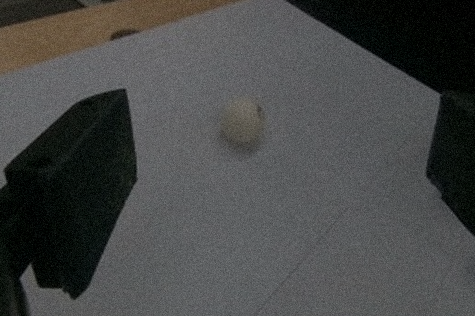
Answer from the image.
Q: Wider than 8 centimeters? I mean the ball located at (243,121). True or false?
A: False
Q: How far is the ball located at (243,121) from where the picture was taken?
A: 34.3 centimeters
